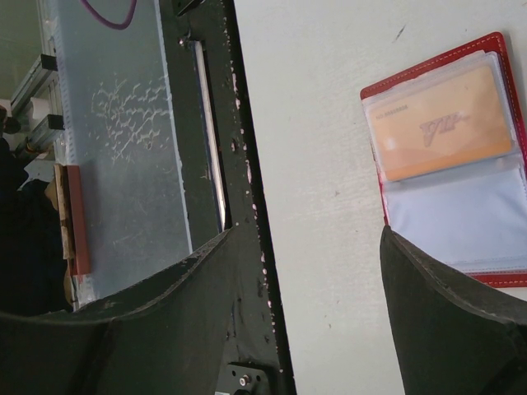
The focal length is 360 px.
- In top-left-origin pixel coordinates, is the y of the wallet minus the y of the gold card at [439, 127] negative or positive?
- Positive
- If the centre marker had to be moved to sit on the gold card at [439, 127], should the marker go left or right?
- Right
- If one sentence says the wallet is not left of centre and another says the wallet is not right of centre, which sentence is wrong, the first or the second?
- The second
